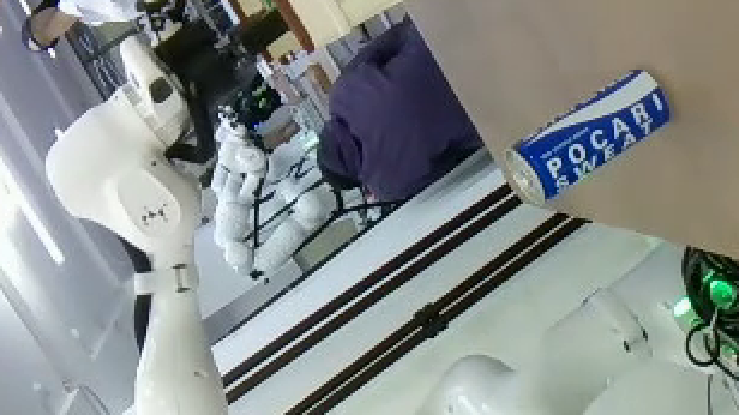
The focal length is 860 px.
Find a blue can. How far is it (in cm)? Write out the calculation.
Location: (591, 135)
Edge pixels: (570, 110), (606, 165)
Span in the image = sqrt((606 - 570)**2 + (165 - 110)**2) = 66 px
Real span ~ 5.1 cm
Depth = focal length * real span / span in the image = 860 * 5.1 / 66 = 66.5 cm
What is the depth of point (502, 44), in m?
0.918
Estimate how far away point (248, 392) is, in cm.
178.7
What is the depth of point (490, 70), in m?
1.004
